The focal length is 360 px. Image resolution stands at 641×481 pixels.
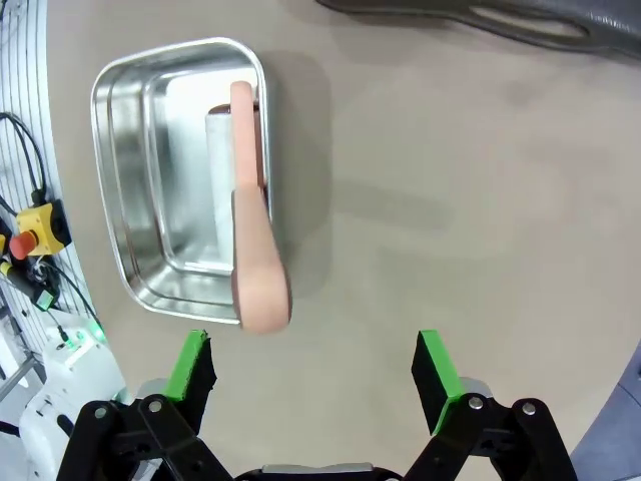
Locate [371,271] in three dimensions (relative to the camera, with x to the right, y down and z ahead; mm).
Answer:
(37, 18, 274)

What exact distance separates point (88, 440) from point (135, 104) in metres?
0.240

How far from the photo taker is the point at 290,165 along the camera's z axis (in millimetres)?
250

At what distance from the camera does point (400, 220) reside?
0.830ft

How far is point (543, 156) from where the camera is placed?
8.42 inches

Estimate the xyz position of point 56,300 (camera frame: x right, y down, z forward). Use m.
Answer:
(-0.519, 0.103, 0.572)

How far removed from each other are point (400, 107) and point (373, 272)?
0.122 metres

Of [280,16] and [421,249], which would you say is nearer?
[280,16]

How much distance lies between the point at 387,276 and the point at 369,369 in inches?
3.90

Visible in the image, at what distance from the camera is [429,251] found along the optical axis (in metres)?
0.259

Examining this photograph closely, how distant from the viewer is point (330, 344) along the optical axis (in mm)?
311

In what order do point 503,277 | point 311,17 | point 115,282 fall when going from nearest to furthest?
point 311,17 → point 503,277 → point 115,282

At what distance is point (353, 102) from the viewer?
0.225 m

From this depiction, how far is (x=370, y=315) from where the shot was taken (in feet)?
0.954

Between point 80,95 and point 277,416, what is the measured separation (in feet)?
1.239

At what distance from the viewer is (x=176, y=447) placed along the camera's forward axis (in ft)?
0.238

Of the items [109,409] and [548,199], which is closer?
[109,409]

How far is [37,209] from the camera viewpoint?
1.442 ft

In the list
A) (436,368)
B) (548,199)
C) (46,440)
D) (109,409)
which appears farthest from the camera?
(46,440)

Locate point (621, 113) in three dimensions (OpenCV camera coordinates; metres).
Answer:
(0.218, -0.097, 0.185)

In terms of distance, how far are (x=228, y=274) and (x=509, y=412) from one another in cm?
23.8

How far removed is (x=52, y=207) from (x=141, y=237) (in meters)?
0.351
